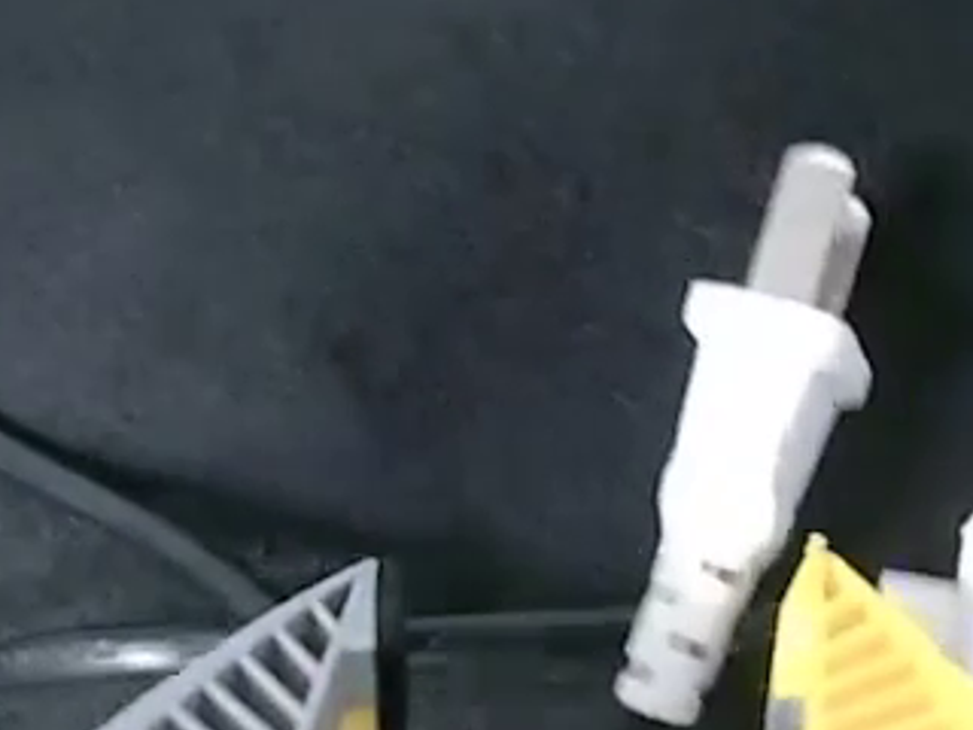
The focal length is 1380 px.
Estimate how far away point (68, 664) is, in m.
0.162
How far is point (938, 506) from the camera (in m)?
0.137
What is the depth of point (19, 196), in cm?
17.0
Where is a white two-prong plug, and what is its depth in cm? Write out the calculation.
Pixel: (755, 439)
Edge pixels: (717, 681), (812, 145)
Size in pixels = √((812 − 717)² + (681 − 145)²) = 544 px
True size ≈ 5.3 cm
Depth = focal length × true size / size in pixels = 1380 × 5.3 / 544 = 13.4 cm
